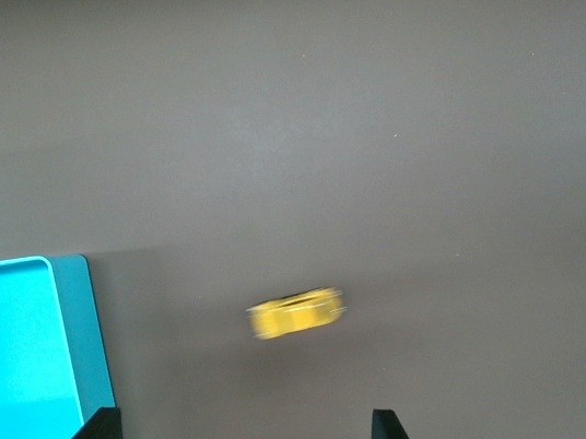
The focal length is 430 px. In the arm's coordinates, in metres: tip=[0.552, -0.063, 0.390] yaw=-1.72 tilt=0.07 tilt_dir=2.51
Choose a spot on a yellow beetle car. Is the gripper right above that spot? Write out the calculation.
Yellow beetle car: at (317, 307)
Going straight down, the gripper lands at: (277, 259)
Gap right in the picture ≈ 0.050 m
Gap up in the picture ≈ -0.059 m
Picture right, in the arm's axes = (cos(yaw), sin(yaw)) = (cos(-1.72), sin(-1.72)) = (-0.149, -0.989)
Picture up, in the arm's axes = (-sin(yaw), cos(yaw)) = (0.989, -0.149)
Move = gap right × picture right + gap up × picture up = 0.050 × (-0.149, -0.989) + (-0.059) × (0.989, -0.149) = (-0.066, -0.041) m
New position = tip + move = (0.552, -0.063) + (-0.066, -0.041) = (0.486, -0.104) m
Distance to move = √((-0.066)² + (-0.041)²) = 0.078 m
Lined up (within 0.02 m)? 0.078 ≥ 0.02, so no
